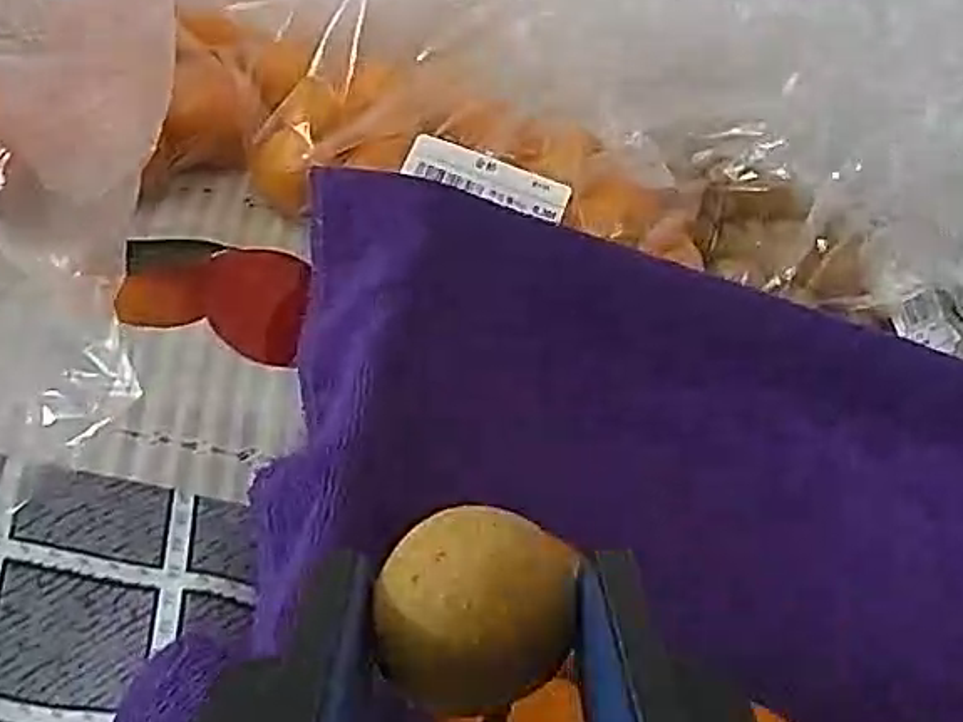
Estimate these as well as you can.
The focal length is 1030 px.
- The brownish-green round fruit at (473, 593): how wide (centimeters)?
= 2.2
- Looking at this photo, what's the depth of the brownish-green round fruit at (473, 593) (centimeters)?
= 10.7
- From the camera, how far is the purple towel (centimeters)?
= 30.6
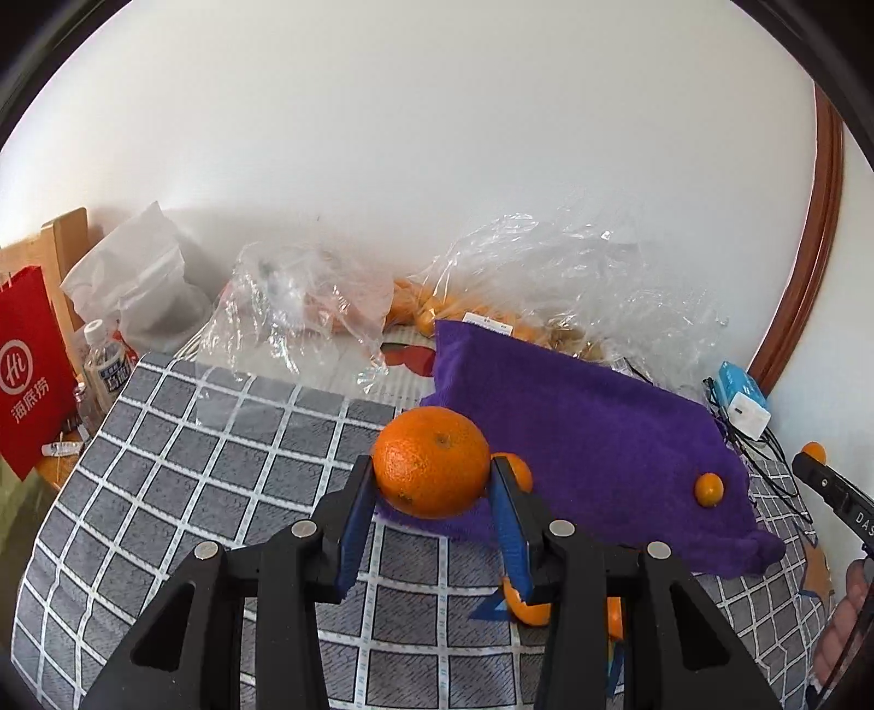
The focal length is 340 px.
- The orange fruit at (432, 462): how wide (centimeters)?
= 3.8
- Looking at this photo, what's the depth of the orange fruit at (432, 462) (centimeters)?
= 10.1
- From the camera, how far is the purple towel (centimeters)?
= 28.3
